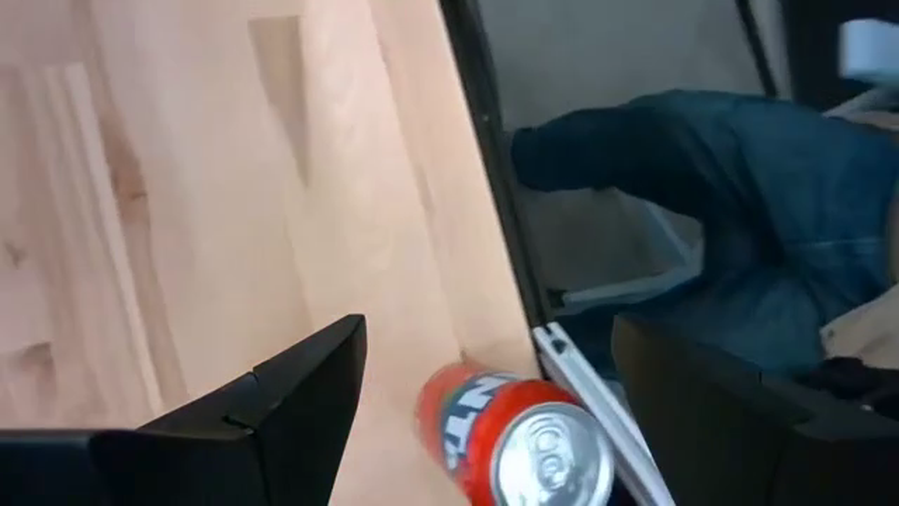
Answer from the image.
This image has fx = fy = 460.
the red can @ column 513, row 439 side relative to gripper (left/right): Right.
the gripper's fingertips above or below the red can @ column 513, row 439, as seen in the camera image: Above.
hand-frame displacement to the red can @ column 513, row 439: Right: 1.5 cm, down: 8.1 cm and forward: 5.6 cm.
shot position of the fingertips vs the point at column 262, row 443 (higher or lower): Higher.
